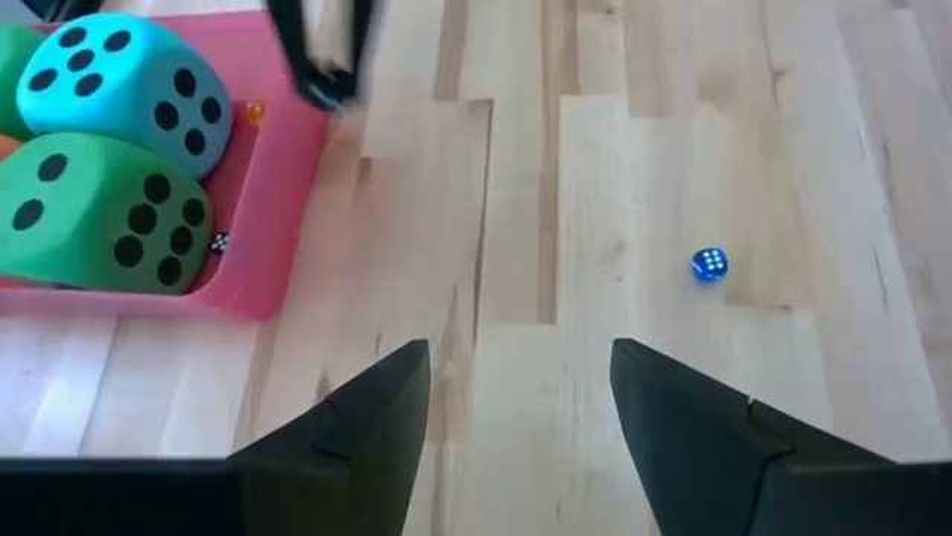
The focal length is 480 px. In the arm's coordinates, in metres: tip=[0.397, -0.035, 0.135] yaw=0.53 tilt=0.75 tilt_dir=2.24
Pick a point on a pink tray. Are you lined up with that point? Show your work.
Pink tray: at (259, 183)
Spot straight below the gripper: (540, 421)
Offset right in the picture ≈ -0.140 m
Offset up in the picture ≈ 0.118 m
Picture right, in the arm's axes = (cos(yaw), sin(yaw)) = (cos(0.53), sin(0.53)) = (0.863, 0.506)
Picture up, in the arm's axes = (-sin(yaw), cos(yaw)) = (-0.506, 0.863)
Move = offset right × picture right + offset up × picture up = -0.140 × (0.863, 0.506) + 0.118 × (-0.506, 0.863) = (-0.181, 0.031) m
New position = tip + move = (0.397, -0.035) + (-0.181, 0.031) = (0.216, -0.004) m
Length of the move = √((-0.181)² + 0.031²) = 0.184 m
Lined up (within 0.02 m)? 0.184 ≥ 0.02, so no
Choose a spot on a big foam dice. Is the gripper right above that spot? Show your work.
Big foam dice: at (121, 82)
Spot straight below the gripper: (540, 421)
Offset right in the picture ≈ -0.218 m
Offset up in the picture ≈ 0.174 m
Picture right, in the arm's axes = (cos(yaw), sin(yaw)) = (cos(0.53), sin(0.53)) = (0.863, 0.506)
Picture up, in the arm's axes = (-sin(yaw), cos(yaw)) = (-0.506, 0.863)
Move = offset right × picture right + offset up × picture up = -0.218 × (0.863, 0.506) + 0.174 × (-0.506, 0.863) = (-0.276, 0.040) m
New position = tip + move = (0.397, -0.035) + (-0.276, 0.040) = (0.121, 0.005) m
Length of the move = √((-0.276)² + 0.040²) = 0.279 m
Lined up (within 0.02 m)? 0.279 ≥ 0.02, so no
